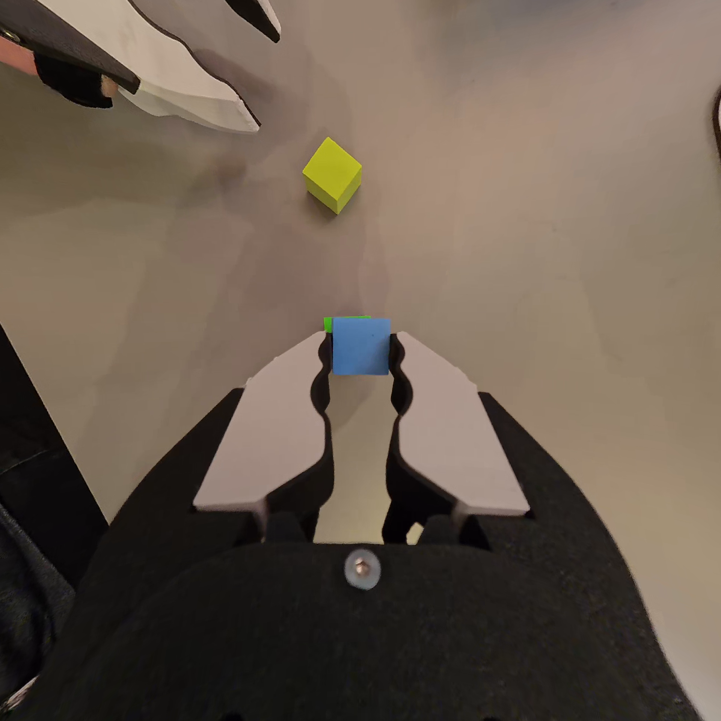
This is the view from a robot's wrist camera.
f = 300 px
Operator: Depth comparison between the blue cube at 361,347 and the spot at pixel 545,56: which is farther?
Robot: Depth comparison of the blue cube at 361,347 and the spot at pixel 545,56: the farther is the spot at pixel 545,56.
Operator: How long would a straight line from the spot at pixel 574,328 to the blue cube at 361,347 be?
Robot: Going straight from the spot at pixel 574,328 to the blue cube at 361,347 covers 18.0 centimeters.
Operator: Is the spot at pixel 175,414 less than 9 centimeters from the camera? Write 1 for yes and 0 for no.
Robot: 0
Operator: What's the depth to the spot at pixel 510,196?
Robot: In camera coordinates, the spot at pixel 510,196 has a depth of 20.7 centimeters.
Operator: Depth-wise, the spot at pixel 36,9 or the spot at pixel 598,72: which comes first?
Robot: In this photo, of the spot at pixel 36,9 and the spot at pixel 598,72, the one closer to the camera is the spot at pixel 36,9.
Operator: What's the depth to the spot at pixel 603,420?
Robot: The spot at pixel 603,420 appears at a camera distance of 22.9 centimeters.
